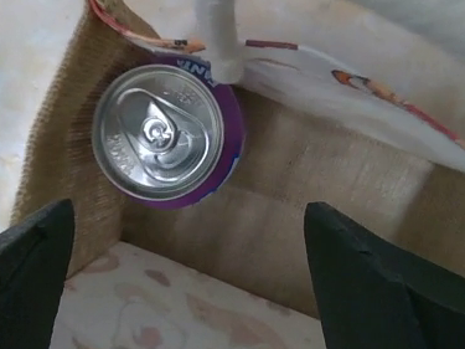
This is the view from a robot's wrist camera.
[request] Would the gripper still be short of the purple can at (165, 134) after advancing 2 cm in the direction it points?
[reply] Yep.
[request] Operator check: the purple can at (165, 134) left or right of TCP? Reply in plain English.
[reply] left
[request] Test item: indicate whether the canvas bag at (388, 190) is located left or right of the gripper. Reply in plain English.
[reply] Right, judging by the image.
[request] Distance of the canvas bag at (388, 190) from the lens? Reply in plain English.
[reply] It's roughly 28.7 cm from the lens.
